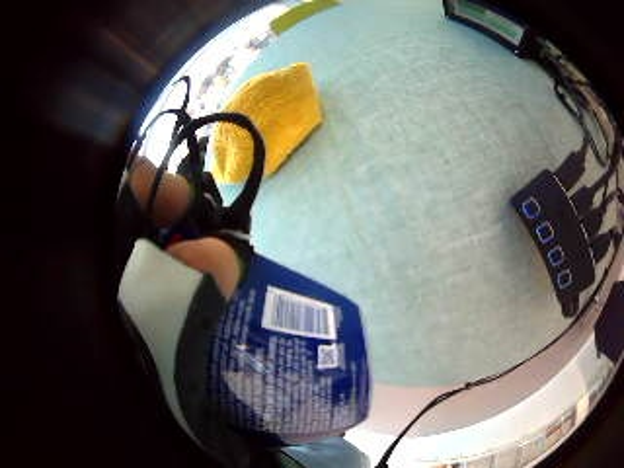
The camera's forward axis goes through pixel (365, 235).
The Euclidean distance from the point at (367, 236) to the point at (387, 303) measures 6.3 cm.
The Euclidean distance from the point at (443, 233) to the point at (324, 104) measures 16.6 cm.
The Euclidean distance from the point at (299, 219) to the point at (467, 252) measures 15.5 cm.
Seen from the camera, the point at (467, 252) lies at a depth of 10.1 cm.
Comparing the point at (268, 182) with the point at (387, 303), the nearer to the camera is the point at (387, 303).
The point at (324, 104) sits 12.3 cm from the camera.
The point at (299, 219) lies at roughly 15.5 cm from the camera.
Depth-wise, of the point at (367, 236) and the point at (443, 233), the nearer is the point at (443, 233).
